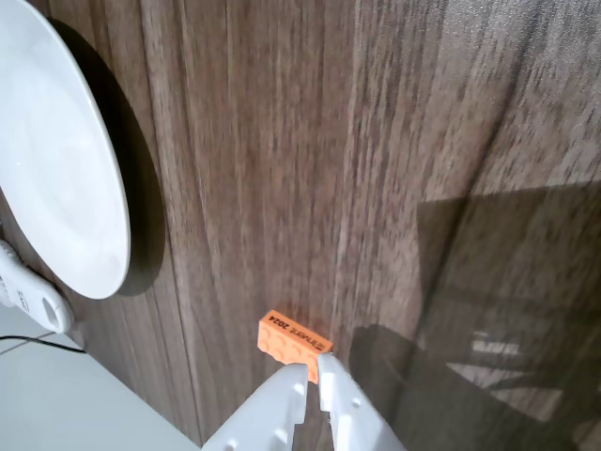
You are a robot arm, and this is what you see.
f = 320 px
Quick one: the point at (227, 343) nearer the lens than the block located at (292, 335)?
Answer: no
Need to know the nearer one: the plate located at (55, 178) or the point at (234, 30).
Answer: the point at (234, 30)
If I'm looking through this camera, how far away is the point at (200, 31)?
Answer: around 0.133 m
